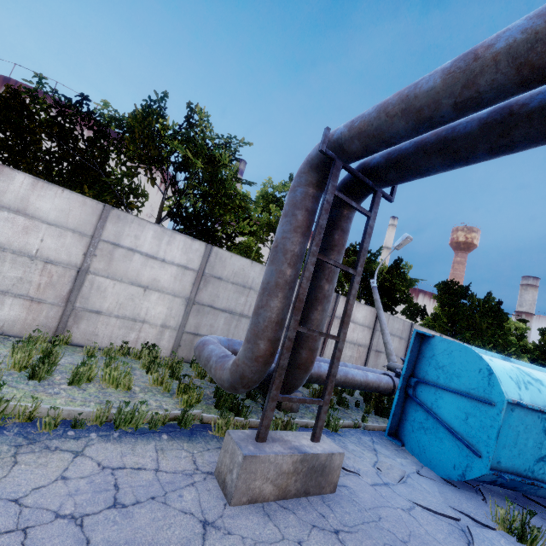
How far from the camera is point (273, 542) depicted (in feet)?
9.45

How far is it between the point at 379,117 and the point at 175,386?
6.50 meters

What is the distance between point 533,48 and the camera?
218cm

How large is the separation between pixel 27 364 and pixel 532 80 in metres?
7.95

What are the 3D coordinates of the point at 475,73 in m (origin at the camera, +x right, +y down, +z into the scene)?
(1.87, -1.83, 2.51)

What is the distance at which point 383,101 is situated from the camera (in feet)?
11.1

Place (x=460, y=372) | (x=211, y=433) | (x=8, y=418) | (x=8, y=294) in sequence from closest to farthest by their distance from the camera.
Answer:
1. (x=8, y=418)
2. (x=211, y=433)
3. (x=460, y=372)
4. (x=8, y=294)

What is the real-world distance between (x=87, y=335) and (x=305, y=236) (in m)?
6.42

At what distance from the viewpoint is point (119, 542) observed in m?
2.41

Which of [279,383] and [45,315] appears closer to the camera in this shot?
[279,383]

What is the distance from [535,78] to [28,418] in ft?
21.8

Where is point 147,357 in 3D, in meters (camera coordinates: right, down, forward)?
(-3.24, 2.16, 7.03)

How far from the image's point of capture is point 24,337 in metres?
6.02

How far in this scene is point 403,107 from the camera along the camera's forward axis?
123 inches

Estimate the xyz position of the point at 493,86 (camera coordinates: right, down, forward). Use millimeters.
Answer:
(2002, -1692, 2479)

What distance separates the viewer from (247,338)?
4324 mm

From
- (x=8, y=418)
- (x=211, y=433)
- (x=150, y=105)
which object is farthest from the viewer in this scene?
(x=150, y=105)

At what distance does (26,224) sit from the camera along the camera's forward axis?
21.2 feet

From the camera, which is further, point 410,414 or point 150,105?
point 150,105

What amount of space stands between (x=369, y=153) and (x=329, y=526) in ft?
16.0

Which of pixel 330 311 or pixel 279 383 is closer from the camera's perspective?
pixel 279 383

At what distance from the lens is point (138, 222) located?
767 cm

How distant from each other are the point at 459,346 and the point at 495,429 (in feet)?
5.32
